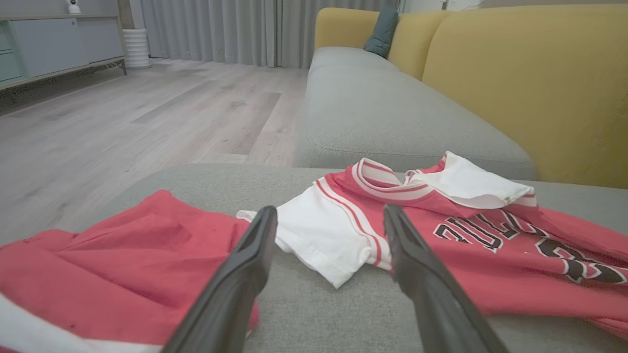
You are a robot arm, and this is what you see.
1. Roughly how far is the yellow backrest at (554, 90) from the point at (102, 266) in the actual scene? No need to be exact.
87 centimetres
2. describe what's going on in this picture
a gripper with two dark fingers is hovering over a grey sofa seat with red and white clothing spread on it, including a piece with dark lettering. behind it, the sofa continues with a yellow backrest and a teal cushion. there's a light wood floor, grey curtains and a low cabinet in the background.
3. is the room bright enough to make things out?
yes, it's evenly lit
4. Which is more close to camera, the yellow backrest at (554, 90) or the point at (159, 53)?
the yellow backrest at (554, 90)
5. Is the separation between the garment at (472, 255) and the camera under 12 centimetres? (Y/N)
N
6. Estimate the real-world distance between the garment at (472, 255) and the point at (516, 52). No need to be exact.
82 centimetres
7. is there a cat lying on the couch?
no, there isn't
